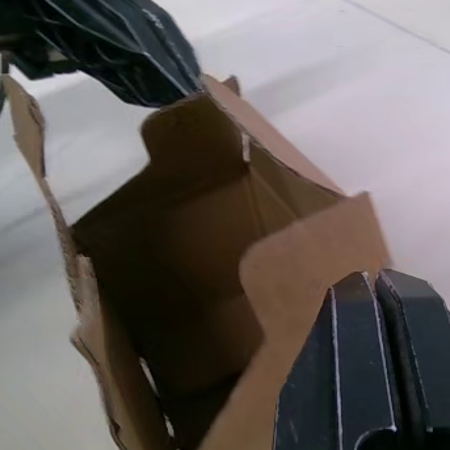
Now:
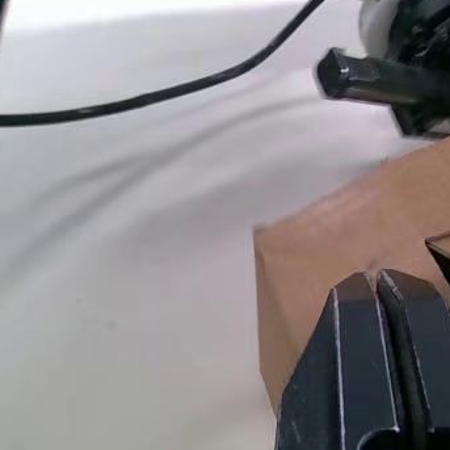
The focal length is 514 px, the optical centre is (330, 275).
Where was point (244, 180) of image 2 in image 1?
hidden
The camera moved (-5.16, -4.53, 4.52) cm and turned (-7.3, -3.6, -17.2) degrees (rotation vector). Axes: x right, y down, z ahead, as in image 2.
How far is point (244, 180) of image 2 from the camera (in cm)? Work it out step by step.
Match in image 1: hidden, so can't triangulate
Estimated depth ≈ 21.2 cm
